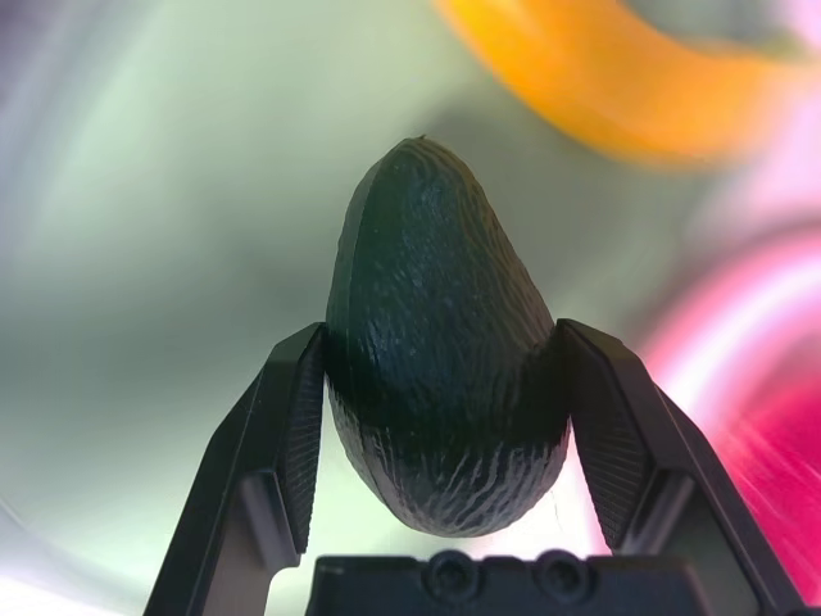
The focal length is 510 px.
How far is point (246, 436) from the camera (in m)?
0.091
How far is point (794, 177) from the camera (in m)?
0.202
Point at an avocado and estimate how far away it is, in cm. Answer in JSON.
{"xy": [452, 426], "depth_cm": 11.3}
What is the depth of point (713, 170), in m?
0.193
